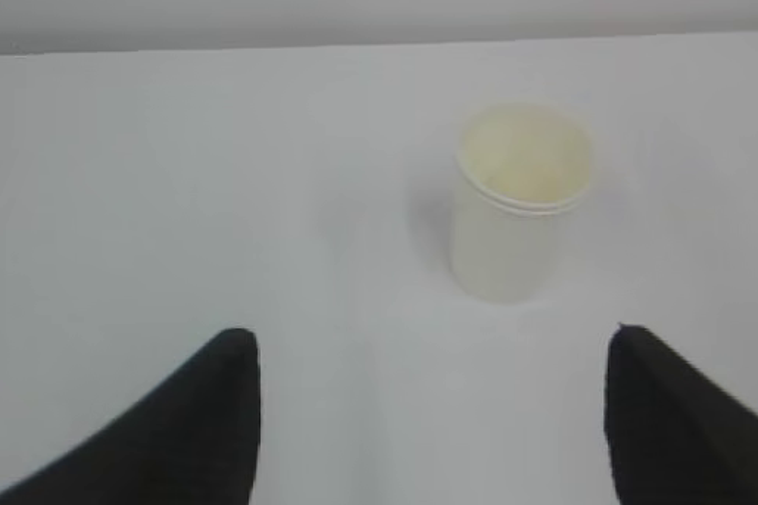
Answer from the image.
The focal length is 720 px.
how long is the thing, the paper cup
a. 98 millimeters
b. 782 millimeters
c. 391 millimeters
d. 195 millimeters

a

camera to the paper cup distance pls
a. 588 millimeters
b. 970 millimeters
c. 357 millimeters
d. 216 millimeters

c

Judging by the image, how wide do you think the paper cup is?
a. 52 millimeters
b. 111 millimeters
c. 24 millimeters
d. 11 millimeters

a

